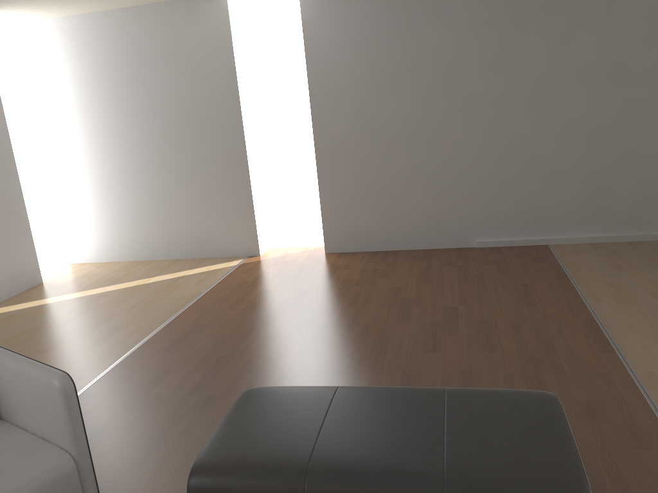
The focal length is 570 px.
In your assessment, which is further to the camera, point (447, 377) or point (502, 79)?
point (502, 79)

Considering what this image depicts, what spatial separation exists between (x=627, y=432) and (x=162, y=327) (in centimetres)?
306

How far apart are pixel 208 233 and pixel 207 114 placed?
48.5 inches

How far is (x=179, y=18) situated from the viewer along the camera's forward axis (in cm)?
553

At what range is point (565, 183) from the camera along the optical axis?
205 inches

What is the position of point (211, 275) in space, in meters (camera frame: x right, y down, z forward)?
(-1.13, 0.27, 5.46)

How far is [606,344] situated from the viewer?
3242mm

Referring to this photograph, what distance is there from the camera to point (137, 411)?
301 centimetres

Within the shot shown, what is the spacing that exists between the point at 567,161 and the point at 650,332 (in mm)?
2232

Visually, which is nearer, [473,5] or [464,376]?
[464,376]

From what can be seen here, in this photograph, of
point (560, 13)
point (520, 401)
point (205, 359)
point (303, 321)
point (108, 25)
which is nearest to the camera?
point (520, 401)

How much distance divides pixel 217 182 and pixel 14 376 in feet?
12.9

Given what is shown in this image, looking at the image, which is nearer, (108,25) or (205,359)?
(205,359)

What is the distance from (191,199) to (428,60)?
9.08 ft

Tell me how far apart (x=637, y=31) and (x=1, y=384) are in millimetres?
5196

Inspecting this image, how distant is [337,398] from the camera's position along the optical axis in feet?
7.37

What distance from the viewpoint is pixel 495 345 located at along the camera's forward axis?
337 cm

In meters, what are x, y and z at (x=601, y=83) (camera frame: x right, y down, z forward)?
(2.36, -1.42, 4.93)

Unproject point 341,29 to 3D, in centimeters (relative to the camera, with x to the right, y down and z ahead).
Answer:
(12, -200, 526)

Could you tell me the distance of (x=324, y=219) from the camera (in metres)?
5.76

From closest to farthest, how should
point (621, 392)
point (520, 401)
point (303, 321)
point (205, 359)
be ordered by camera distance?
point (520, 401) < point (621, 392) < point (205, 359) < point (303, 321)

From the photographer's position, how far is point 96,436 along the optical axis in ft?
9.19

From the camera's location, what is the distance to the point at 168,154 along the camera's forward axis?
5.92 meters
